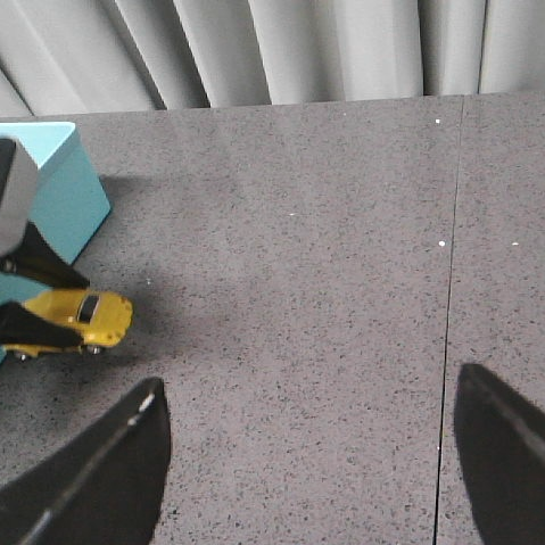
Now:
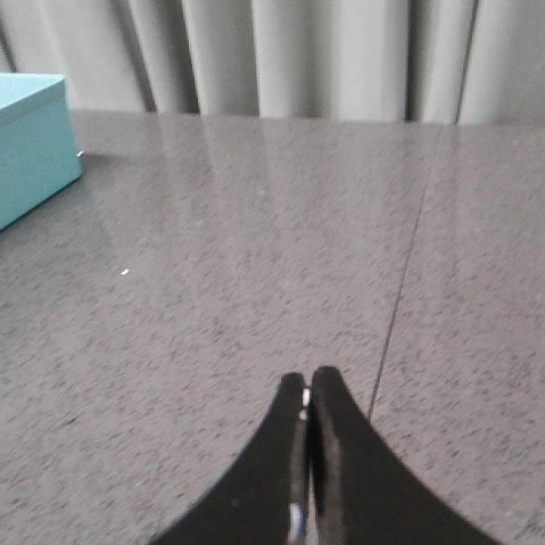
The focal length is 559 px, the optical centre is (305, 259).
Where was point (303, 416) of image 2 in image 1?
on the gripper
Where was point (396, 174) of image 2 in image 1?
[423, 175]
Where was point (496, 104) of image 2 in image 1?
[518, 69]
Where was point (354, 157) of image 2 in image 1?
[377, 155]
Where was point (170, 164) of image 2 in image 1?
[194, 183]
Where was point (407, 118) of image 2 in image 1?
[426, 92]
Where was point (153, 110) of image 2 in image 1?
[161, 108]
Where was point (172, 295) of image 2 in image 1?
[231, 357]
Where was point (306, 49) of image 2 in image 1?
[312, 31]
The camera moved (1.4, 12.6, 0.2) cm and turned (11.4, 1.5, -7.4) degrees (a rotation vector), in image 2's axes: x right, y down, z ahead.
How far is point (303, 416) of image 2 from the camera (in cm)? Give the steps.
Match in image 1: it moves with the camera, so can't triangulate
Depth ≈ 9.2 cm
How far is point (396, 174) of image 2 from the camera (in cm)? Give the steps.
Match in image 1: (423, 175)
Lens distortion: small
Without the rotation = (423, 175) rotated by (-11.4, -1.5, 7.4) degrees = (410, 301)
Parallax in y = 301 - 174 = 127 px
Pixels from centre = 301 - 259 = 42 px
Depth = (focal length * move down - pixels from centre * move ahead) / parallax = (559 * 12.6 - 42 * 0.2) / 127 = (7043.4 - 8.4) / 127 = 7035 / 127 = 55.4 cm
